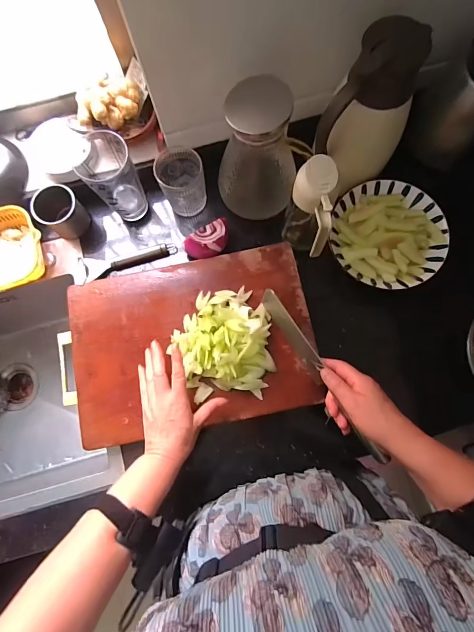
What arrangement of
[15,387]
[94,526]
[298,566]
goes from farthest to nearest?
[15,387], [94,526], [298,566]

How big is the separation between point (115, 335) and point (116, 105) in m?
0.370

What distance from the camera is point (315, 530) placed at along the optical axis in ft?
1.058

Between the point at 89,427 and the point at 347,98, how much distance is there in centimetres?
60.5

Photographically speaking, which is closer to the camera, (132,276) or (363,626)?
(363,626)

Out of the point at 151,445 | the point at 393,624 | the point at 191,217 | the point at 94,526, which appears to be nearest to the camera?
the point at 393,624

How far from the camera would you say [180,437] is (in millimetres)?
459

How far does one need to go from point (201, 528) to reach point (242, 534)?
3.00 inches

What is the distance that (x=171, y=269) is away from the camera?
58.8 centimetres

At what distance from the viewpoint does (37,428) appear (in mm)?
769

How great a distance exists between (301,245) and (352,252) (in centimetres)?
9.9

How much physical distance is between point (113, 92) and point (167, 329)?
388 millimetres

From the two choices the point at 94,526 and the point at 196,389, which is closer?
the point at 94,526

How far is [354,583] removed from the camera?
8.04 inches

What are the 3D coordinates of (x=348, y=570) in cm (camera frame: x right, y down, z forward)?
(7.1, 16.1, 21.4)

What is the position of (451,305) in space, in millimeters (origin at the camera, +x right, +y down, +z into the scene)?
(403, -20, 633)

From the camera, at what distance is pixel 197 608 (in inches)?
8.63

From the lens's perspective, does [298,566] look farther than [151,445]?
No

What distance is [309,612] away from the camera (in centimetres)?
19.8

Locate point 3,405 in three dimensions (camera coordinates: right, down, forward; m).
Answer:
(-0.537, 0.206, 0.776)

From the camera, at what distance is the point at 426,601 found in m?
0.191

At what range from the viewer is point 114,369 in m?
0.555

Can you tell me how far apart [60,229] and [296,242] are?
16.71 inches
